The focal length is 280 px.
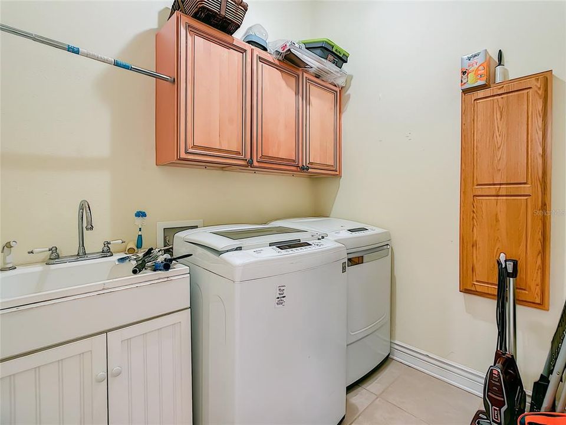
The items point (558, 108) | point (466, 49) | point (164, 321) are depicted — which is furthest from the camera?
point (466, 49)

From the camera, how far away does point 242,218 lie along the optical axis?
2.12 metres

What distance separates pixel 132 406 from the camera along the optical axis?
1096 mm

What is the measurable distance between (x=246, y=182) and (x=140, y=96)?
2.88 feet

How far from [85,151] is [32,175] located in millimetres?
248

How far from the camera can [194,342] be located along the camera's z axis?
136cm

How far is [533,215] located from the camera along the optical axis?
57.1 inches

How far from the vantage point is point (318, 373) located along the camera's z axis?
4.38 ft

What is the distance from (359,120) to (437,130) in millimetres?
603

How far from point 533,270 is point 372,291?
840 mm

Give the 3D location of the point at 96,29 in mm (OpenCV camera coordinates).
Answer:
(-963, -945, 1456)

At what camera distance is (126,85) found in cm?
155

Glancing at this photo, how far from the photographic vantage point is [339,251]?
4.70 ft

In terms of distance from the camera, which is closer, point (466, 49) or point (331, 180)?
point (466, 49)

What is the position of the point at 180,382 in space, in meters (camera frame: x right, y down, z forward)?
(-0.45, 0.74, 1.23)

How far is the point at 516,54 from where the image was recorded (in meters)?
1.53

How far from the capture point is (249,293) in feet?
3.62

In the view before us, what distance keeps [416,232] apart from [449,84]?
97 centimetres

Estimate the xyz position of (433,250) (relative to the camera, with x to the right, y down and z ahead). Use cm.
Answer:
(101, 26, 189)

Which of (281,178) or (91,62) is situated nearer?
(91,62)

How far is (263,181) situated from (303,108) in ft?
2.06

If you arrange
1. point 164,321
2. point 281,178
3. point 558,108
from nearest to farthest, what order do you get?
point 164,321, point 558,108, point 281,178
